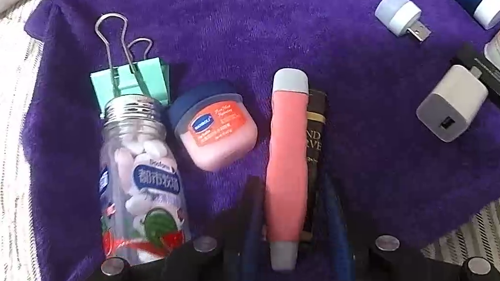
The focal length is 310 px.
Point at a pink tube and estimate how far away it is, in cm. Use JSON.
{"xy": [287, 170], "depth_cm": 11.9}
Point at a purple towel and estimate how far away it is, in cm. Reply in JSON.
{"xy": [240, 3], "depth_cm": 18.9}
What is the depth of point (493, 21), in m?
0.188
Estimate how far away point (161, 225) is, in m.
0.102
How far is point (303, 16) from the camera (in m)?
0.188
